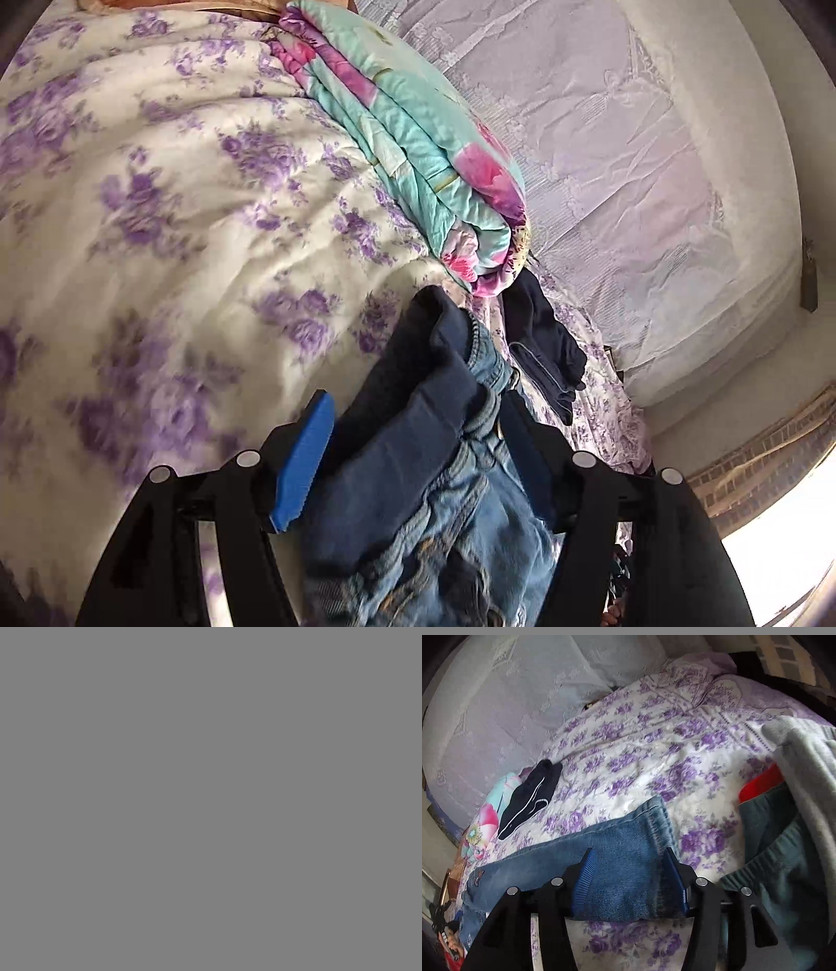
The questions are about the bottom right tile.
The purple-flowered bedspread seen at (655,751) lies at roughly 27.0 cm from the camera.
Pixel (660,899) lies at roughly 10.2 cm from the camera.
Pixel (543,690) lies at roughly 37.9 cm from the camera.
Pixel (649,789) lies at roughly 20.0 cm from the camera.
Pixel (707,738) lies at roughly 20.6 cm from the camera.
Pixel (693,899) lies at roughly 6.7 cm from the camera.
